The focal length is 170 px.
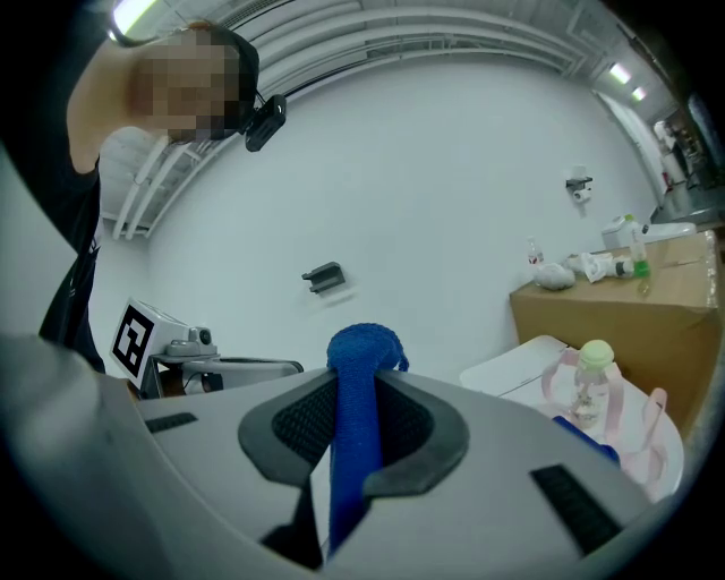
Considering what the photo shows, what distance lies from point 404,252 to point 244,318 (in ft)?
3.426

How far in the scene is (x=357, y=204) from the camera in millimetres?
832

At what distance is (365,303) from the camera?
82.2 cm

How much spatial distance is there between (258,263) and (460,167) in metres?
1.277

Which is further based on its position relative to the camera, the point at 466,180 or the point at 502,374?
the point at 466,180

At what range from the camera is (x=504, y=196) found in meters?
0.691

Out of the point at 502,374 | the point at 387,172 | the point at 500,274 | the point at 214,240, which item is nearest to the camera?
the point at 502,374

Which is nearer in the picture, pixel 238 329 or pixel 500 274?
pixel 500 274

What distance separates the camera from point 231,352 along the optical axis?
39.23 inches

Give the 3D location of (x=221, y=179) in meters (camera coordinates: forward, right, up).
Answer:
(1.046, -1.142, 0.869)

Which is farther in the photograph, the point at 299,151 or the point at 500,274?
the point at 299,151

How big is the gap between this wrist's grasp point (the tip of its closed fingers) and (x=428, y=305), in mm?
736

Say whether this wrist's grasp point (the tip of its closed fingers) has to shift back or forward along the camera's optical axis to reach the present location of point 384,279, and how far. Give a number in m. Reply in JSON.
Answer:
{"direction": "forward", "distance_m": 0.697}

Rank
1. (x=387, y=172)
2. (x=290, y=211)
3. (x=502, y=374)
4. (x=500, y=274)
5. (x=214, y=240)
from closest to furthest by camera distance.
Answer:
1. (x=502, y=374)
2. (x=500, y=274)
3. (x=387, y=172)
4. (x=290, y=211)
5. (x=214, y=240)

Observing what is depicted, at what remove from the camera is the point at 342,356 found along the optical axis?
0.101 meters

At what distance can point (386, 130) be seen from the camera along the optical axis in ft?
2.666

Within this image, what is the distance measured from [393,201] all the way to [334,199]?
31.1 cm

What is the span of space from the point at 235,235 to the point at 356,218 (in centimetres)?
84.5

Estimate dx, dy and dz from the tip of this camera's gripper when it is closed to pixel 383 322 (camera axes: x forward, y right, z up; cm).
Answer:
(69.8, 12.1, -12.8)

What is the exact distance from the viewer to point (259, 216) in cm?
94.8

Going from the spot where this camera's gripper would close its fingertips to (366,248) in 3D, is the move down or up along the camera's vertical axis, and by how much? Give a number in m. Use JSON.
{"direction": "up", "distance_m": 0.228}

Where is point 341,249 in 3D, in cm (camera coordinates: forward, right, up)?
(84.4, -9.2, 17.5)

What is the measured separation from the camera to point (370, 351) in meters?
0.103

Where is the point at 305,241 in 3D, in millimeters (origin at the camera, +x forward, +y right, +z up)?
(883, -293, 230)

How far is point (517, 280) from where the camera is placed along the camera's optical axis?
0.677 meters

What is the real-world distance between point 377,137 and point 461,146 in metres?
0.491

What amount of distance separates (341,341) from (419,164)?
100.9 centimetres
